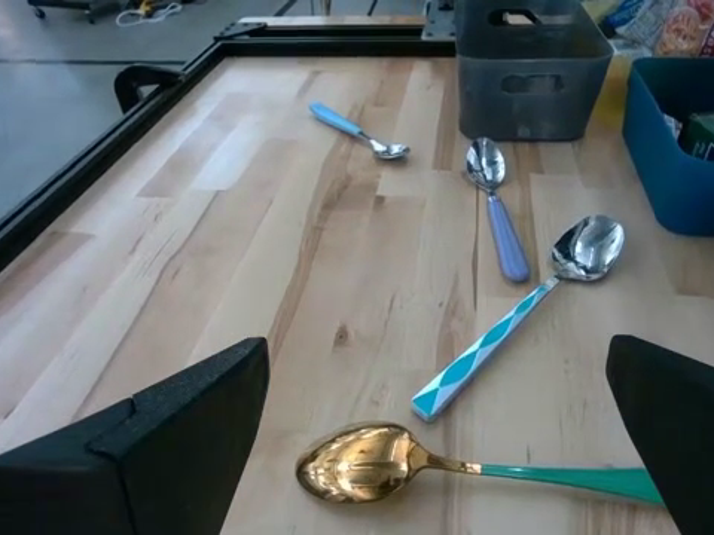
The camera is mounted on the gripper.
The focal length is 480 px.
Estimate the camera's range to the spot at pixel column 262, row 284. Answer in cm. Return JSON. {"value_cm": 35.0}
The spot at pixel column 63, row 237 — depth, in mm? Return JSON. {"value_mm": 417}
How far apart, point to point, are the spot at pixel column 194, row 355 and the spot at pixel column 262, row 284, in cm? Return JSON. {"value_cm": 6.9}
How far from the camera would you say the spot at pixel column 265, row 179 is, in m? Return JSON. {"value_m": 0.452}
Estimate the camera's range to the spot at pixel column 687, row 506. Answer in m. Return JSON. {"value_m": 0.078}
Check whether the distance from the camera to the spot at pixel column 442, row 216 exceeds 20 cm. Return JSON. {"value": true}
